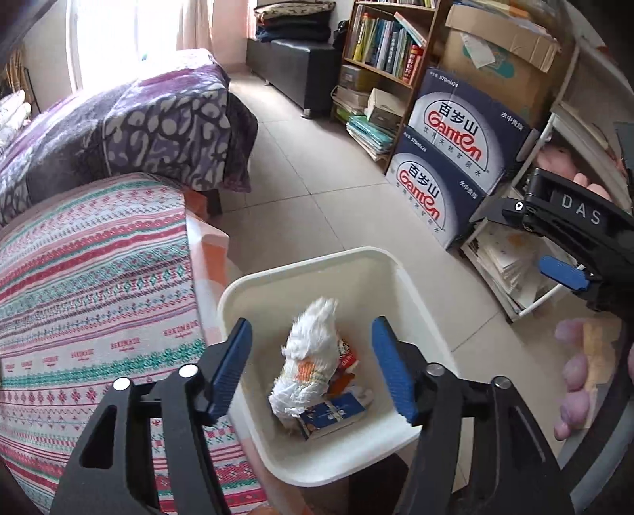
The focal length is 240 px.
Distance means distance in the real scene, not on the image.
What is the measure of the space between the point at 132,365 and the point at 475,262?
830mm

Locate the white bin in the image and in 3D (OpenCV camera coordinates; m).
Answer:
(246, 285), at (-0.072, 0.025, 0.257)

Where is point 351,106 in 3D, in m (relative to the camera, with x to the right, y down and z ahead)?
(0.172, -0.685, 0.906)

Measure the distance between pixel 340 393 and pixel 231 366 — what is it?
0.374 metres

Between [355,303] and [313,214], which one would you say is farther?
[313,214]

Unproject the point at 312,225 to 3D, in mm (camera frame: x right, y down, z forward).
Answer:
(-1, -105, 683)

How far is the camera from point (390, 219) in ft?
2.444

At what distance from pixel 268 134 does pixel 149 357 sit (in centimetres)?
102.9

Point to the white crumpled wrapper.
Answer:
(311,365)

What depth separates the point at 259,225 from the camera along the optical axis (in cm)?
65.8

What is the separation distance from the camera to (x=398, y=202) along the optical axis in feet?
2.629

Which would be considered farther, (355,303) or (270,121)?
(270,121)

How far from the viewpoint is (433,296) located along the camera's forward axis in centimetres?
60.0

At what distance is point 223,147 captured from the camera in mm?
448

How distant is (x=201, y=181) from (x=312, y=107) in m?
0.884

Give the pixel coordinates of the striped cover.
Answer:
(91,285)

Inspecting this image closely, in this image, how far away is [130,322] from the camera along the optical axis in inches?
8.03

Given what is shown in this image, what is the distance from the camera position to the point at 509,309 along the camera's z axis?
552mm

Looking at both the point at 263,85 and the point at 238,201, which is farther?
the point at 263,85

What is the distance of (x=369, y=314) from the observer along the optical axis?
37.4 centimetres
